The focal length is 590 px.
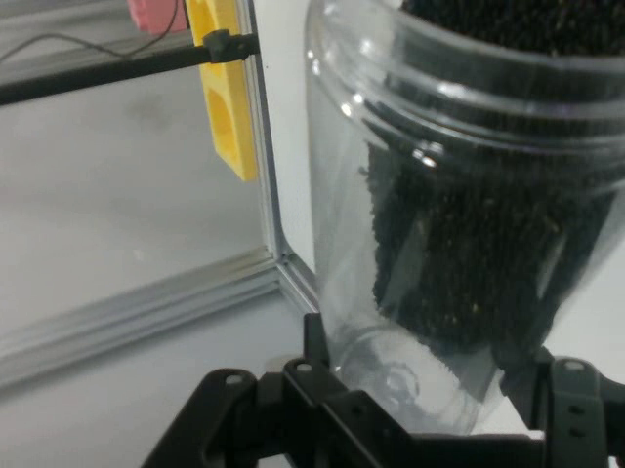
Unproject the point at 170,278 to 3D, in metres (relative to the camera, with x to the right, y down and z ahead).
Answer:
(-0.220, 0.070, 0.913)

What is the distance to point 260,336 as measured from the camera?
0.883 metres

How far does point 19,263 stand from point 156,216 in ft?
0.838

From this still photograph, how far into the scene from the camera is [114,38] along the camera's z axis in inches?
79.65

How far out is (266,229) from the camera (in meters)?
0.961

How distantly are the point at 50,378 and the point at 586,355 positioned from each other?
71.2cm

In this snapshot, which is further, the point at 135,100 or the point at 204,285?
the point at 135,100

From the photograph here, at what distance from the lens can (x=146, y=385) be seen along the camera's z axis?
0.807 metres

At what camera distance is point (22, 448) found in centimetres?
72.9

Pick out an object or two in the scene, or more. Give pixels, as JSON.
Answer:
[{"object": "jar", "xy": [469, 194]}]

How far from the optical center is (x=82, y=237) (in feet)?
3.672

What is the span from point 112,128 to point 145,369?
31.77 inches

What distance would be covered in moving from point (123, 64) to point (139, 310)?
0.373 meters

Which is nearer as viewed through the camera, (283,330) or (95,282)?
(283,330)

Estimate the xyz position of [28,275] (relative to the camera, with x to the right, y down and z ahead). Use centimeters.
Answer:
(-49.3, 7.3, 103.5)

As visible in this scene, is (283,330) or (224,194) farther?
(224,194)

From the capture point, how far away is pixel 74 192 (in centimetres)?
123.6

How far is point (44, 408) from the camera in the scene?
30.62 inches
